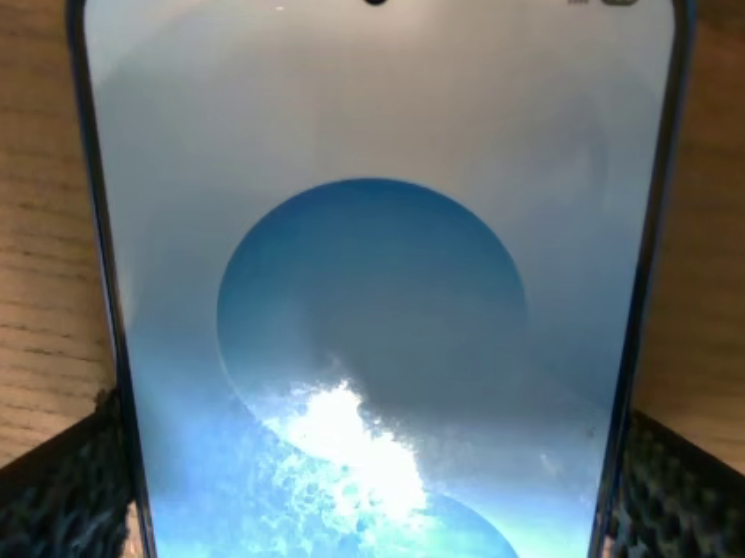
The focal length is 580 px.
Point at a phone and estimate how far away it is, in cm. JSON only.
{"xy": [378, 110], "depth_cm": 7.0}
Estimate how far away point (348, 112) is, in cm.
7.0
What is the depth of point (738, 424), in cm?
9.5
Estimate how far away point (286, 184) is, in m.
0.07
